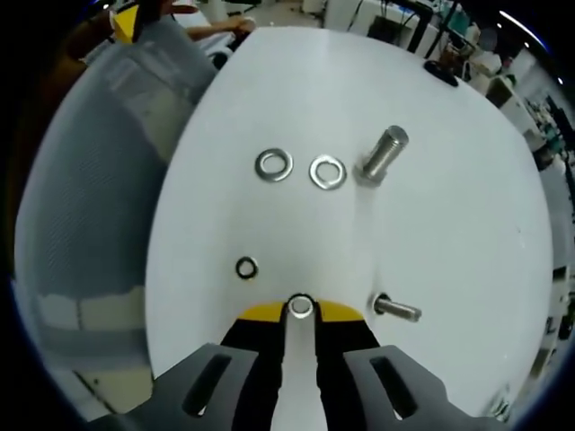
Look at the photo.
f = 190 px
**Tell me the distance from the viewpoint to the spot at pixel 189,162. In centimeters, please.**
17.4 centimeters

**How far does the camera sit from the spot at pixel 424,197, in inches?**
6.6 inches

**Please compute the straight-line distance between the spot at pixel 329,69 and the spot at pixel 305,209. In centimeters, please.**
23.3 centimeters

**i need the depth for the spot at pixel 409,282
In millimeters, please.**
146 millimeters

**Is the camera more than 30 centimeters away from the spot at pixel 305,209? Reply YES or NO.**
NO

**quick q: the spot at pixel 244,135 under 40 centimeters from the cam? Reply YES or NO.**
YES

